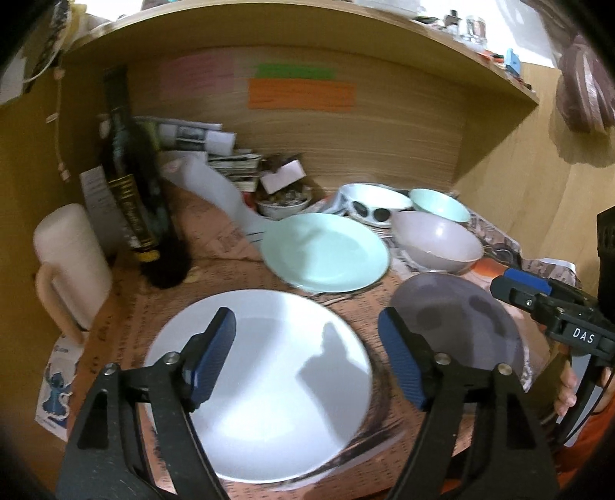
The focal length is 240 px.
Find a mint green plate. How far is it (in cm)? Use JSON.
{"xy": [319, 252], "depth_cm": 35.2}
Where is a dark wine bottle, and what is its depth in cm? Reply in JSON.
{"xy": [129, 153], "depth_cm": 18.5}
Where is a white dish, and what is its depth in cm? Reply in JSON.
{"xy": [361, 209], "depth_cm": 39.9}
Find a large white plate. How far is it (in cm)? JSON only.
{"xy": [289, 400], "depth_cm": 17.0}
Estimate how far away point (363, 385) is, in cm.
16.7
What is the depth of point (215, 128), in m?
0.27
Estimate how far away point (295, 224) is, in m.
0.40
